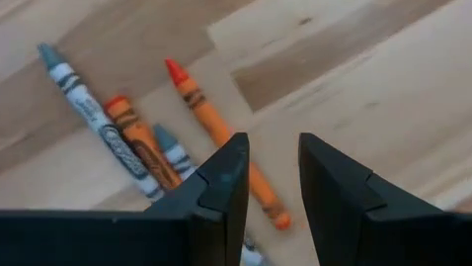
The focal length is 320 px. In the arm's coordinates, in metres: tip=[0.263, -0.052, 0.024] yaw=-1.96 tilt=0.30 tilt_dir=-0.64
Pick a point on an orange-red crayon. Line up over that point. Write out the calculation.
Orange-red crayon: at (204, 112)
Spot straight below the gripper: (264, 131)
Error right in the image ≈ -0.027 m
Error up in the image ≈ 0.010 m
Image right, in the arm's axes = (cos(yaw), sin(yaw)) = (cos(-1.96), sin(-1.96)) = (-0.379, -0.925)
Image up, in the arm's axes = (-sin(yaw), cos(yaw)) = (0.925, -0.379)
Move = error right × image right + error up × image up = -0.027 × (-0.379, -0.925) + 0.010 × (0.925, -0.379) = (0.019, 0.021) m
Goal = tip + move = (0.263, -0.052) + (0.019, 0.021) = (0.282, -0.031) m
Length of the move = √(0.019² + 0.021²) = 0.028 m
Already lined up (within 0.02 m)? 0.028 ≥ 0.02, so no
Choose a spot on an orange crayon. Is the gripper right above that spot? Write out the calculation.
Orange crayon: at (137, 131)
Spot straight below the gripper: (264, 131)
Error right in the image ≈ -0.056 m
Error up in the image ≈ 0.002 m
Image right, in the arm's axes = (cos(yaw), sin(yaw)) = (cos(-1.96), sin(-1.96)) = (-0.379, -0.925)
Image up, in the arm's axes = (-sin(yaw), cos(yaw)) = (0.925, -0.379)
Move = error right × image right + error up × image up = -0.056 × (-0.379, -0.925) + 0.002 × (0.925, -0.379) = (0.023, 0.051) m
Goal = tip + move = (0.263, -0.052) + (0.023, 0.051) = (0.286, -0.001) m
Length of the move = √(0.023² + 0.051²) = 0.056 m
Lined up (within 0.02 m)? 0.056 ≥ 0.02, so no
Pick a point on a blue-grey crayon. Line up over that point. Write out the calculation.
Blue-grey crayon: at (80, 97)
Spot straight below the gripper: (264, 131)
Error right in the image ≈ -0.079 m
Error up in the image ≈ 0.016 m
Image right, in the arm's axes = (cos(yaw), sin(yaw)) = (cos(-1.96), sin(-1.96)) = (-0.379, -0.925)
Image up, in the arm's axes = (-sin(yaw), cos(yaw)) = (0.925, -0.379)
Move = error right × image right + error up × image up = -0.079 × (-0.379, -0.925) + 0.016 × (0.925, -0.379) = (0.045, 0.067) m
Goal = tip + move = (0.263, -0.052) + (0.045, 0.067) = (0.308, 0.015) m
Length of the move = √(0.045² + 0.067²) = 0.081 m
Already lined up (within 0.02 m)? 0.081 ≥ 0.02, so no
